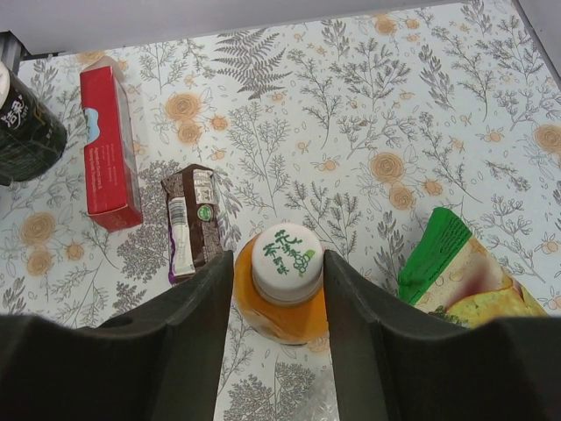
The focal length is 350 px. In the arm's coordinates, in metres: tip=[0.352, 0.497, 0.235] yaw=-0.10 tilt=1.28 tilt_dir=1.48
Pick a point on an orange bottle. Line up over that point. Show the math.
Orange bottle: at (279, 297)
Going straight down, the gripper lands at: (277, 258)
Error right in the image ≈ 0.001 m
Error up in the image ≈ -0.016 m
Image right, in the arm's axes = (cos(yaw), sin(yaw)) = (cos(-0.10), sin(-0.10)) = (0.995, -0.100)
Image up, in the arm's axes = (-sin(yaw), cos(yaw)) = (0.100, 0.995)
Move = error right × image right + error up × image up = 0.001 × (0.995, -0.100) + (-0.016) × (0.100, 0.995) = (-0.001, -0.016) m
Target = tip + move = (0.352, 0.497) + (-0.001, -0.016) = (0.351, 0.481) m
Length of the move = √((-0.001)² + (-0.016)²) = 0.016 m
Already lined up (within 0.02 m)? 0.016 < 0.02, so yes
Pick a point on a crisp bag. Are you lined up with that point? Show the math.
Crisp bag: at (450, 278)
Going straight down, the gripper lands at: (277, 258)
Error right in the image ≈ 0.126 m
Error up in the image ≈ 0.017 m (measured parallel to the ground, though from here the point appears below the landing spot)
Image right, in the arm's axes = (cos(yaw), sin(yaw)) = (cos(-0.10), sin(-0.10)) = (0.995, -0.100)
Image up, in the arm's axes = (-sin(yaw), cos(yaw)) = (0.100, 0.995)
Move = error right × image right + error up × image up = 0.126 × (0.995, -0.100) + 0.017 × (0.100, 0.995) = (0.127, 0.004) m
Target = tip + move = (0.352, 0.497) + (0.127, 0.004) = (0.479, 0.501) m
Length of the move = √(0.127² + 0.004²) = 0.127 m
Lined up (within 0.02 m)? 0.127 ≥ 0.02, so no
